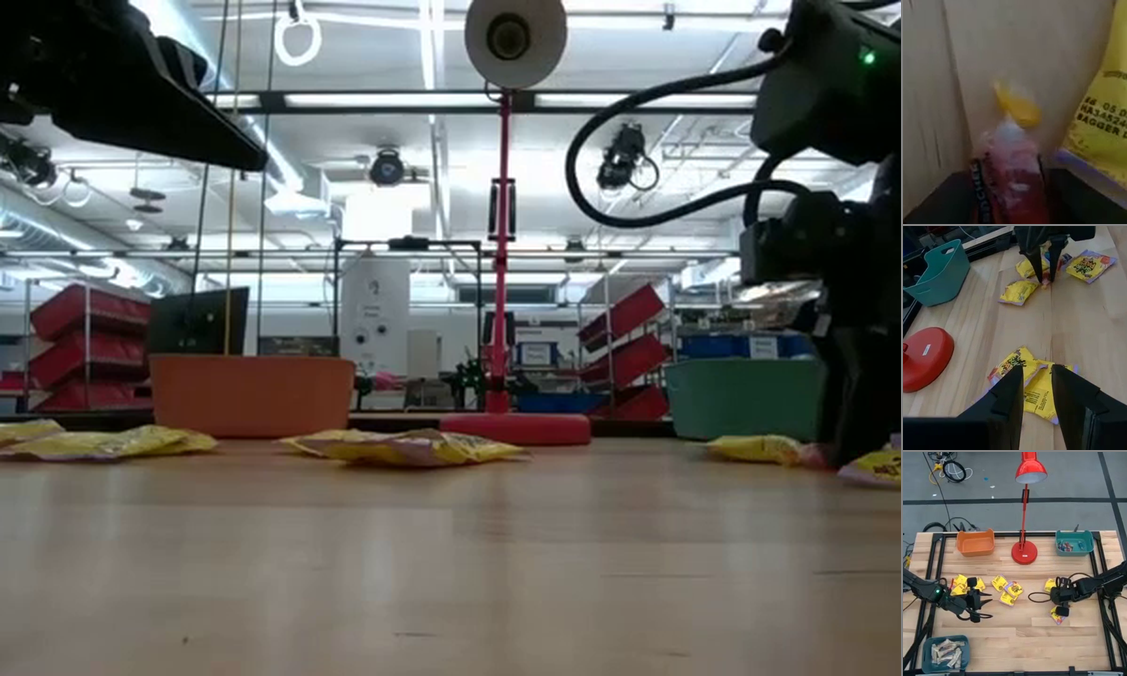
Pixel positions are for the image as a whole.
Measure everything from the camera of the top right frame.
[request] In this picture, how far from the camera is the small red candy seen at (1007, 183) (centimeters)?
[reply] ~9.7 cm.
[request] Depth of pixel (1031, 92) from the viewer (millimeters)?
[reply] ~111 mm.
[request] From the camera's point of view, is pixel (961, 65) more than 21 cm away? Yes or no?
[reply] No.
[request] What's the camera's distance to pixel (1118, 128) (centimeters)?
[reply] ~10.3 cm.
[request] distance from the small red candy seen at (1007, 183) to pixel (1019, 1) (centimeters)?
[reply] ~4.8 cm.
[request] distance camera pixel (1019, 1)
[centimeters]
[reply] ~11.0 cm.
